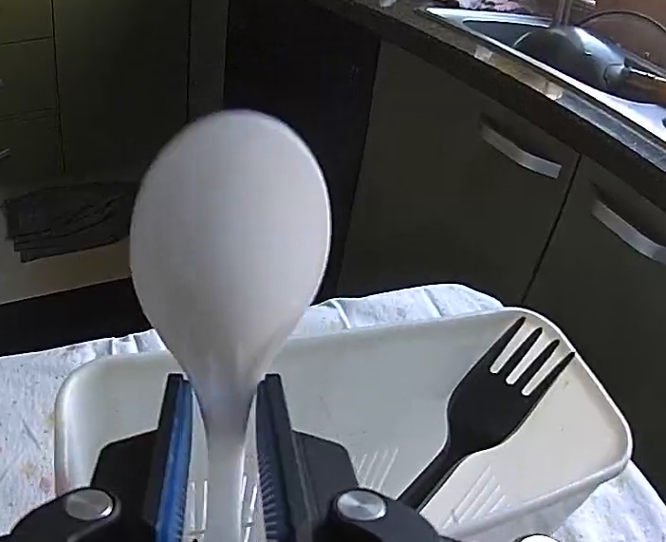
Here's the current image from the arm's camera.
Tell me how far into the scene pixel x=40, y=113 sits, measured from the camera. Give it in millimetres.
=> 1511 millimeters
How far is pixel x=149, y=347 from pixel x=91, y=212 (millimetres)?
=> 1464 millimeters
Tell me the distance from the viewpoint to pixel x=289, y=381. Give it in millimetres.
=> 158 millimeters
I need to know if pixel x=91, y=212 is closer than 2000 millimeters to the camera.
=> yes
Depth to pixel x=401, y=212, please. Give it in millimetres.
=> 948 millimeters
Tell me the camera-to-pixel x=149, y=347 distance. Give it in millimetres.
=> 347 millimeters
